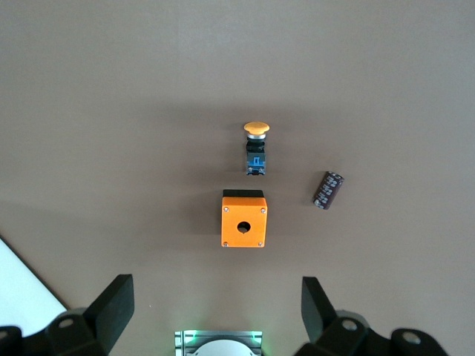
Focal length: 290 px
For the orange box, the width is 71 millimeters.
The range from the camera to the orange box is 450 millimeters.
